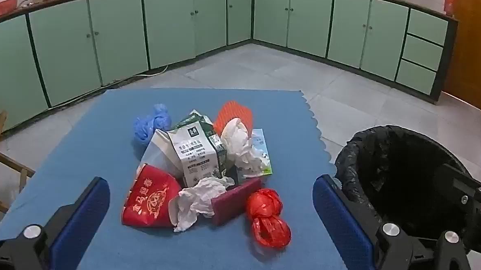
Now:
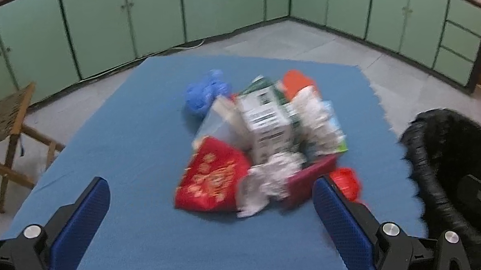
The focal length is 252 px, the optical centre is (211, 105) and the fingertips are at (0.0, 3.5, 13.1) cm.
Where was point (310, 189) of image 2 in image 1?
[237, 207]
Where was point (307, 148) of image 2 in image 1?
[237, 172]
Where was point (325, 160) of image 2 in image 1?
[248, 182]
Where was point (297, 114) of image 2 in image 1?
[223, 144]
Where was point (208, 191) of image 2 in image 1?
[147, 210]
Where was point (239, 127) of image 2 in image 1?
[172, 156]
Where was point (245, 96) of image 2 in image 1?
[176, 130]
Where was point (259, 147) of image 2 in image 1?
[189, 173]
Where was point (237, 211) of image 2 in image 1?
[173, 227]
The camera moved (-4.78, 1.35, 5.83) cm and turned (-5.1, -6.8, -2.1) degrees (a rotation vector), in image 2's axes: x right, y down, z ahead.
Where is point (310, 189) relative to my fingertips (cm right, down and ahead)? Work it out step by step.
Match in image 1: (237, 207)
Lens distortion: too large to triangulate
Depth ≈ 26.2 cm
Right of the camera ≈ 11.4 cm
Down from the camera ≈ 9.6 cm
From the fingertips = (right, down, depth) − fingertips = (11.4, 9.6, 26.2) − (0.0, 3.5, 13.1) = (11.4, 6.1, 13.1) cm
Between the fingers? no
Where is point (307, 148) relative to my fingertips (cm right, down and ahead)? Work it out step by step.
Match in image 1: (237, 172)
Lens distortion: too large to triangulate
Depth ≈ 31.8 cm
Right of the camera ≈ 13.0 cm
Down from the camera ≈ 5.8 cm
From the fingertips = (right, down, depth) − fingertips = (13.0, 5.8, 31.8) − (0.0, 3.5, 13.1) = (13.0, 2.3, 18.7) cm
Between the fingers? no
